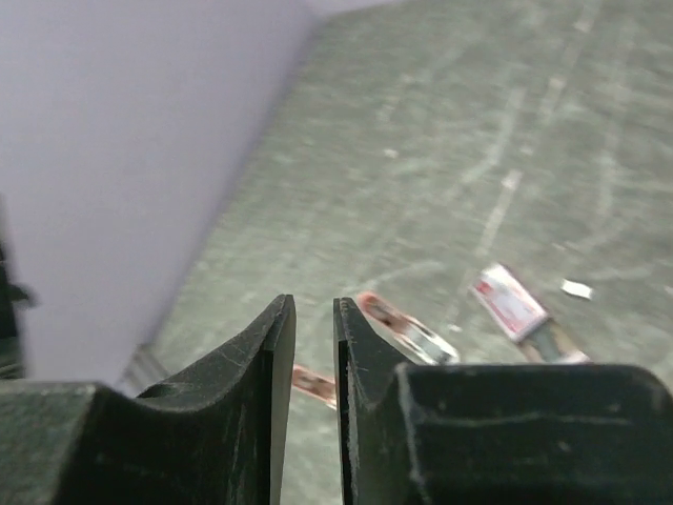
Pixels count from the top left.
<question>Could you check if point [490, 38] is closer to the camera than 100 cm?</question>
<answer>yes</answer>
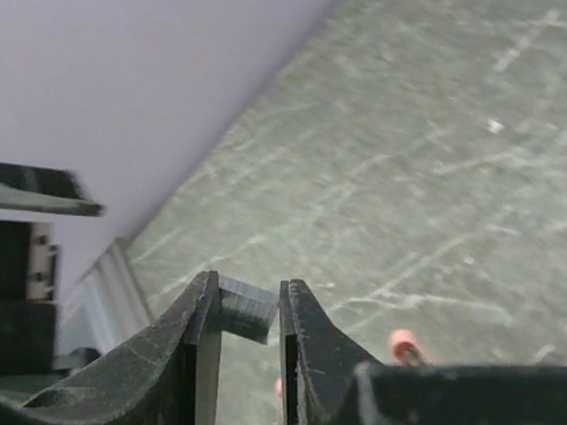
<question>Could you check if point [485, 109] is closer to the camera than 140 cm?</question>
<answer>yes</answer>
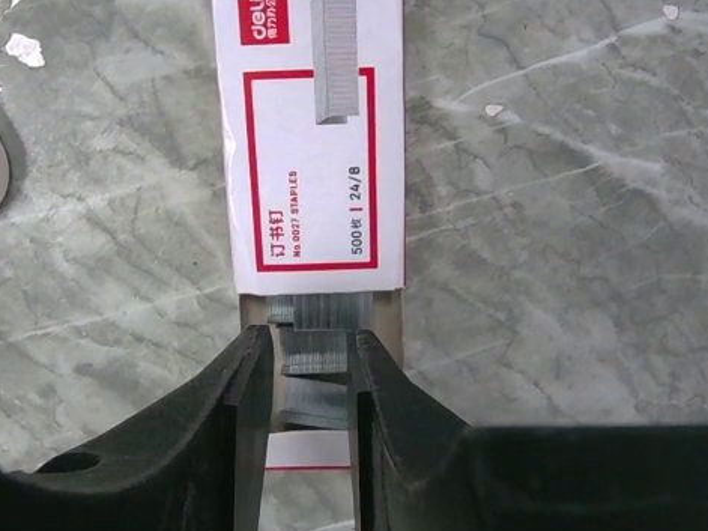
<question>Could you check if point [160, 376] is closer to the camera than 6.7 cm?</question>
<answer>no</answer>
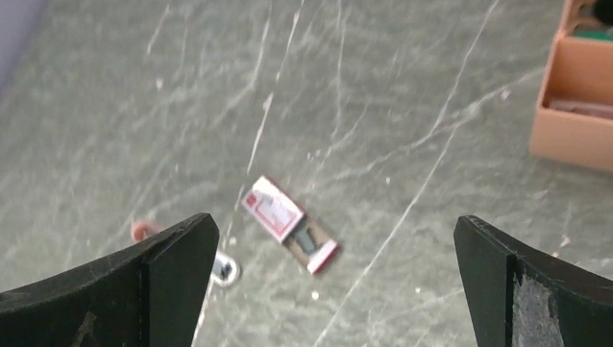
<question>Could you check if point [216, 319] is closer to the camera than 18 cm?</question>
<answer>no</answer>
